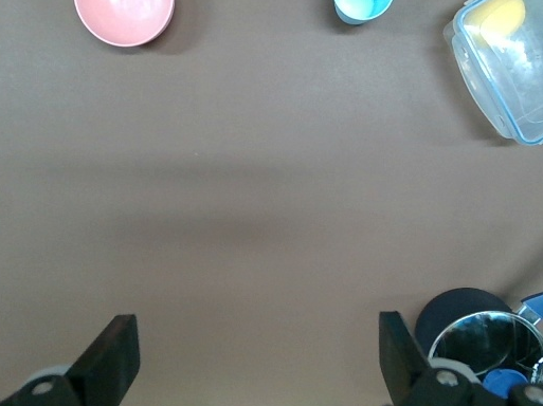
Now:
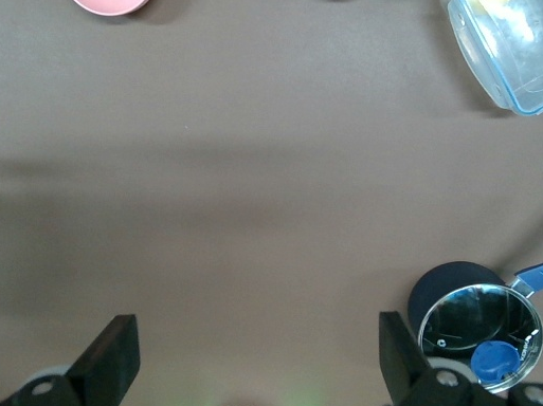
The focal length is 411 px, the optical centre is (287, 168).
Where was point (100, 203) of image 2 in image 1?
[108, 229]
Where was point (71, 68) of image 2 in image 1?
[84, 96]
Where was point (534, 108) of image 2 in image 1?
[536, 138]
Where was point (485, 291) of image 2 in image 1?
[492, 318]
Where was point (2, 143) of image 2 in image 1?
[13, 168]
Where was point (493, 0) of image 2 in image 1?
[495, 35]
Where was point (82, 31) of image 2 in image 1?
[95, 60]
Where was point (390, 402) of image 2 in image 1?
on the gripper
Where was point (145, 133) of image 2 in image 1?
[155, 160]
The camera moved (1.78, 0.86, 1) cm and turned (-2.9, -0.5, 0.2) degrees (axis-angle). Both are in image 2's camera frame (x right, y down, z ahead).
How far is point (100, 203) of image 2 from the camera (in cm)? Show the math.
Match in image 1: (108, 229)
Lens distortion: small
Without the rotation = (108, 229) rotated by (2.9, 0.5, -0.2) degrees = (114, 208)
Shift in x = 114 − 100 = 14 px
Pixels from centre = 114 − 287 = -173 px
Depth = (focal length × move right − pixels from centre × move ahead) / shift = (411 × 1.78 − (-173) × 1) / 14 = (731.58 − (-173)) / 14 = 904.58 / 14 = 64.6 cm
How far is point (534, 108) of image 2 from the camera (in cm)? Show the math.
Match in image 1: (536, 138)
Lens distortion: small
Without the rotation = (536, 138) rotated by (2.9, 0.5, -0.2) degrees = (542, 116)
Shift in x = 542 − 534 = 8 px, too small to triangulate
Depth by eye ≈ 51.1 cm
